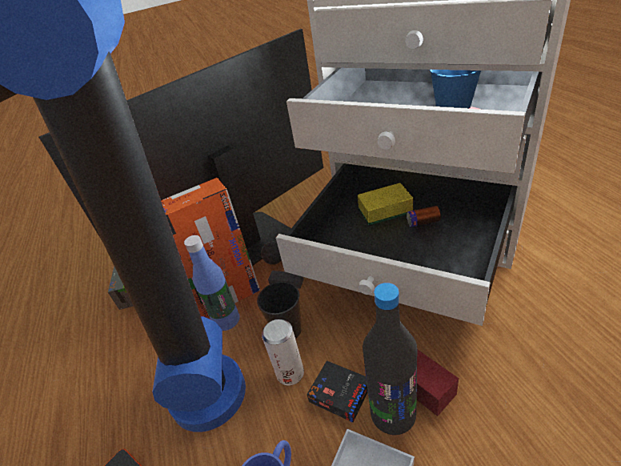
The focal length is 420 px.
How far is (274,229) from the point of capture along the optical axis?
1.141m

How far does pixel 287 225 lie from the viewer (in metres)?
1.162

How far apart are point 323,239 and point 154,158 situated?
0.383m

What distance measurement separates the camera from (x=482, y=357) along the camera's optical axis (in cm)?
77.0

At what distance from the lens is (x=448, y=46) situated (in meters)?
0.691

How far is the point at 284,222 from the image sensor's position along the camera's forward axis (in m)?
1.176

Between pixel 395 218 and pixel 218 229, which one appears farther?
pixel 395 218

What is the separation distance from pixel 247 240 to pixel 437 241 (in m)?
0.476

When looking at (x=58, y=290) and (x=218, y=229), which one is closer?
(x=218, y=229)

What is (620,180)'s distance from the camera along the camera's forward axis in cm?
109.5

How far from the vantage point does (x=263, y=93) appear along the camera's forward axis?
3.210 ft

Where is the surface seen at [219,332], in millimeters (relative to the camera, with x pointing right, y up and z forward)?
(-163, -179, 759)

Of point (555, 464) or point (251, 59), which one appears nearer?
point (555, 464)

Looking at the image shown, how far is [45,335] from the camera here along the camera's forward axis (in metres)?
0.980

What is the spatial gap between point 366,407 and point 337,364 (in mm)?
101

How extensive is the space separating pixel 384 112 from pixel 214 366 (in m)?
0.487

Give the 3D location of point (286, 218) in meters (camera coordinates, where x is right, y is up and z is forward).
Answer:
(-0.066, 0.041, 1.189)
